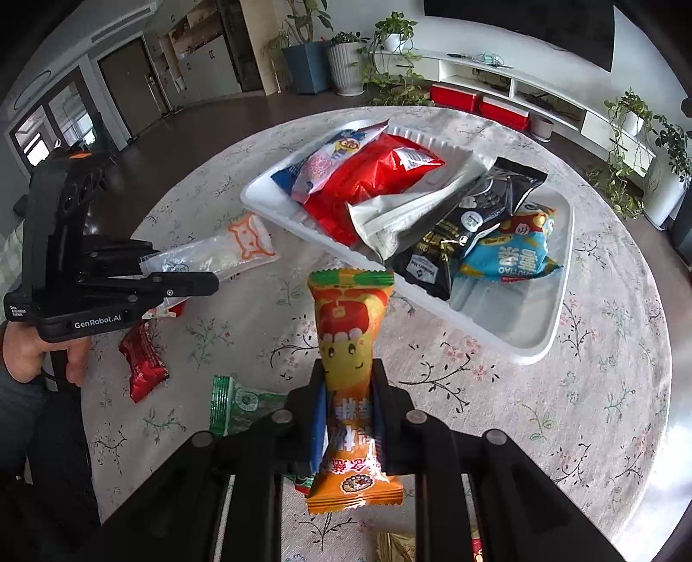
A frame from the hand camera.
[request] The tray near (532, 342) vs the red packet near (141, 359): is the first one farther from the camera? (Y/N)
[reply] N
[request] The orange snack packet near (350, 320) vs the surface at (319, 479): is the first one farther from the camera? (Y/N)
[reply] Y
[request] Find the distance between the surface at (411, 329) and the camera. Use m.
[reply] 0.170 m, roughly.
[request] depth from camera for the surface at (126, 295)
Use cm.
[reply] I'd estimate 12.5 cm.
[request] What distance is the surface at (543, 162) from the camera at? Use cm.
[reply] 26.3 cm.
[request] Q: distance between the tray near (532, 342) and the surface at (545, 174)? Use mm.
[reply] Just about 133 mm.
